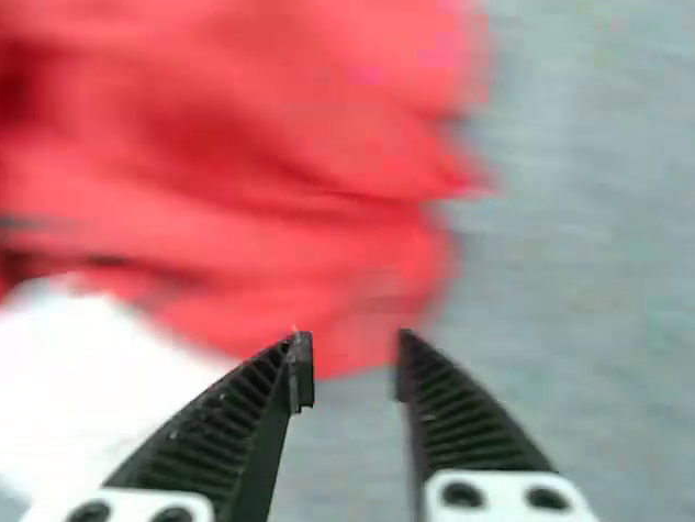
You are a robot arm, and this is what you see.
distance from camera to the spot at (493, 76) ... 8.7in
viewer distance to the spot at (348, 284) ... 8.9in
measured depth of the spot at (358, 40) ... 8.6in
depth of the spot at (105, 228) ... 8.5in
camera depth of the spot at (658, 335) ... 9.1in
